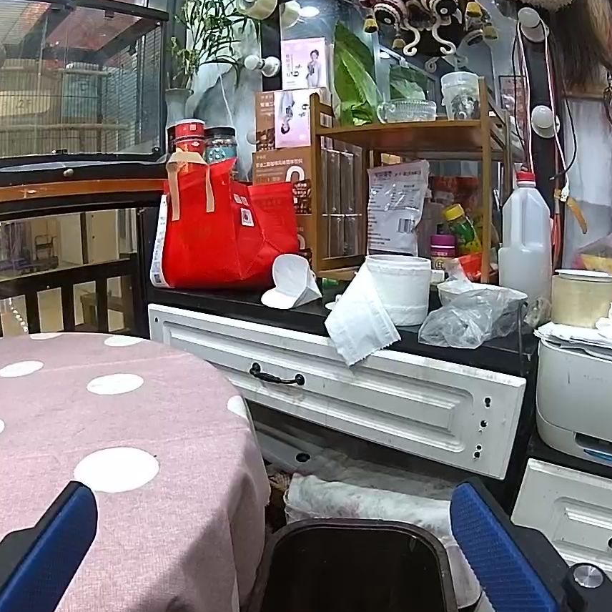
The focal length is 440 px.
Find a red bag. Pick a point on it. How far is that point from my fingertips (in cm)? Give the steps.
Where the fingertips would meet: at (281, 485), depth ~ 12.9 cm
Red bag: at (224, 237), depth ~ 81.3 cm
Forward = object depth - fingertip depth = 81.3 - 12.9 = 68.4 cm
Right of the fingertips ~ -10.2 cm
Down from the fingertips ~ -27.8 cm
Distance = sqrt(forward**2 + right**2 + down**2) = sqrt(68.4**2 + (-10.2)**2 + (-27.8)**2) = 74.5 cm
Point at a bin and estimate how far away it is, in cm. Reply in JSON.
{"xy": [352, 588], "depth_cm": 54.1}
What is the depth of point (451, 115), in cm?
61.5
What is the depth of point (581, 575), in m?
0.061
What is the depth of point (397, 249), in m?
0.772
